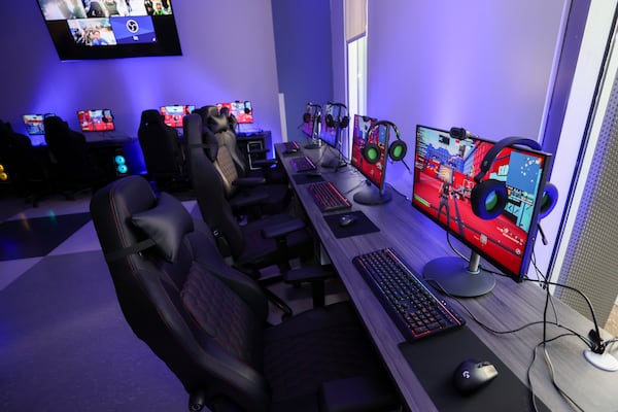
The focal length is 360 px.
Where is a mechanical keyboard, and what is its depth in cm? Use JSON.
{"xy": [406, 296], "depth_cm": 101.2}
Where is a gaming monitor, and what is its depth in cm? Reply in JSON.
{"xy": [459, 216], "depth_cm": 109.4}
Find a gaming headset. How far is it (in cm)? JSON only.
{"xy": [498, 189], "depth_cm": 87.4}
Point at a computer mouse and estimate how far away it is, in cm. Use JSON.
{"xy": [473, 375], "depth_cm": 76.0}
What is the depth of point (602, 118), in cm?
108.3
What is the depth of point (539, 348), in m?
0.854
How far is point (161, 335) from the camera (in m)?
0.838
